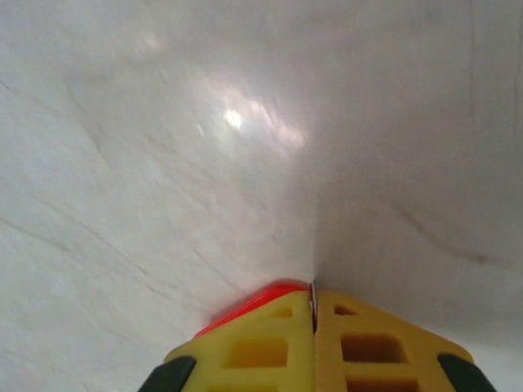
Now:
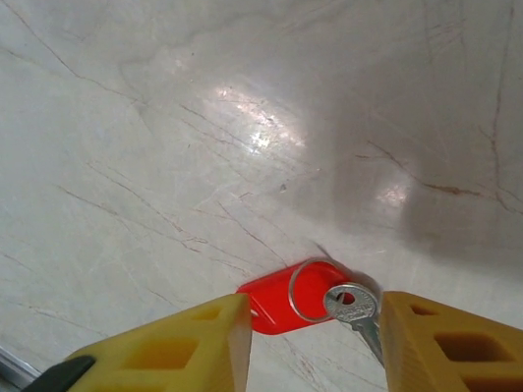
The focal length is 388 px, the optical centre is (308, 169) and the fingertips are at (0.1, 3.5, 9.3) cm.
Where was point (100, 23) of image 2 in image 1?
[41, 29]
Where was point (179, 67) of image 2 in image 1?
[146, 93]
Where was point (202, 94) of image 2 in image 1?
[176, 128]
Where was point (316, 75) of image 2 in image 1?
[321, 115]
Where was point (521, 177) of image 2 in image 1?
out of view
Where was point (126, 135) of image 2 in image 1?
[77, 164]
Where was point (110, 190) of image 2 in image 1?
[60, 224]
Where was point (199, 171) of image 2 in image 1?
[169, 211]
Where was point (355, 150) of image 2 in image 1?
[365, 205]
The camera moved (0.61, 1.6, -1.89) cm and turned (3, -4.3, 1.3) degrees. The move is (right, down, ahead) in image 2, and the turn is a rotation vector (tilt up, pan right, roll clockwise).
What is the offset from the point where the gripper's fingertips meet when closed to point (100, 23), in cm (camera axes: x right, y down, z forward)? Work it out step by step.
Match in image 1: (41, 29)
Lens distortion: small
Corrected for the turn = (41, 29) rotated by (-3, 4.3, -1.3) degrees = (83, 63)
Parallax in y = 63 - 23 = 40 px
Pixels from centre = 63 - 169 = -106 px
Depth = (focal length * move down - pixels from centre * move ahead) / parallax = (388 * 1.6 - (-106) * (-1.89)) / 40 = (620.8 - 200.34) / 40 = 420.46 / 40 = 10.5 cm
Right of the camera = (x - centre x) * depth / focal length = (100 - 308) * 10.5 / 388 = -5.6 cm
Down from the camera = (y - centre y) * depth / focal length = (23 - 169) * 10.5 / 388 = -4.0 cm
From the fingertips = (right, down, depth) - fingertips = (-5.6, -4.0, 10.5) - (0.1, 3.5, 9.3) = (-5.7, -7.5, 1.2) cm
Would closing now pinch that exact spot? no
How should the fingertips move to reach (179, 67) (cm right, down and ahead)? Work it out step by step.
Match in image 1: (146, 93)
Lens distortion: small
Corrected for the turn = (146, 93) rotated by (-3, 4.3, -1.3) degrees = (179, 119)
Parallax in y = 119 - 67 = 52 px
Pixels from centre = 119 - 169 = -50 px
Depth = (focal length * move down - pixels from centre * move ahead) / parallax = (388 * 1.6 - (-50) * (-1.89)) / 52 = (620.8 - 94.5) / 52 = 526.3 / 52 = 10.1 cm
Right of the camera = (x - centre x) * depth / focal length = (179 - 308) * 10.1 / 388 = -3.4 cm
Down from the camera = (y - centre y) * depth / focal length = (67 - 169) * 10.1 / 388 = -2.7 cm
From the fingertips = (right, down, depth) - fingertips = (-3.4, -2.7, 10.1) - (0.1, 3.5, 9.3) = (-3.5, -6.2, 0.8) cm
Would closing now pinch that exact spot? no
